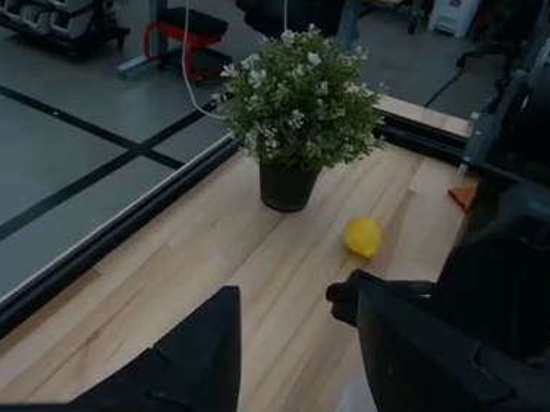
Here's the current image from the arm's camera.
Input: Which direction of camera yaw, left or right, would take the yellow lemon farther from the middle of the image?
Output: left
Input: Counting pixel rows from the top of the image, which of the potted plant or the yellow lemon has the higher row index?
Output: the yellow lemon
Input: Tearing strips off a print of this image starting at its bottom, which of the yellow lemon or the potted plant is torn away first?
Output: the yellow lemon
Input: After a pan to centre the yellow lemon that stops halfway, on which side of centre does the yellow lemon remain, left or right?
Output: right
